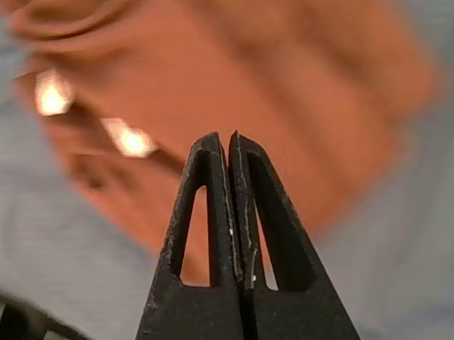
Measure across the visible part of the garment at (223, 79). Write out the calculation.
Physical size: about 27.9 cm
Endpoints: (18, 79), (438, 79)
Size in the image = 438 - 18 = 420 px
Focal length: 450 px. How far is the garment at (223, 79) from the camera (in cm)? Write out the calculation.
Depth = focal length * physical size / size in the image = 450 * 27.9 / 420 = 29.9 cm
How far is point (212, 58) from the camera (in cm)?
27.8
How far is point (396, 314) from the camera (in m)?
0.29
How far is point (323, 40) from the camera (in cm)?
27.8
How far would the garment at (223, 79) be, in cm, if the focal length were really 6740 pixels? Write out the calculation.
Depth = focal length * physical size / size in the image = 6740 * 27.9 / 420 = 447.7 cm
